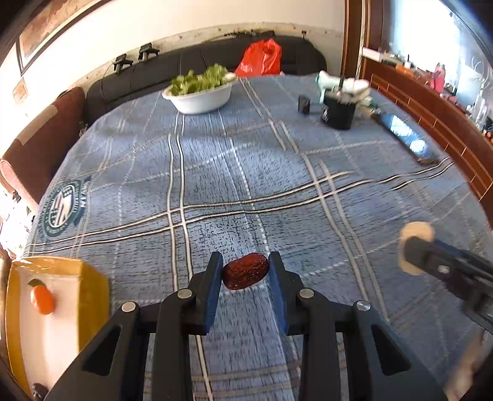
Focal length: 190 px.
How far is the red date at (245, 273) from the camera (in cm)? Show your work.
Actual span ≈ 1.8 cm
Endpoints: (239, 258), (251, 285)
Span in pixels = √((251 - 239)² + (285 - 258)²) = 30 px
Depth = focal length × actual span / span in pixels = 190 × 1.8 / 30 = 11.4 cm
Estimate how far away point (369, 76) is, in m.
0.832
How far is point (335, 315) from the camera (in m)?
0.066
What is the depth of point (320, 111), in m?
0.302
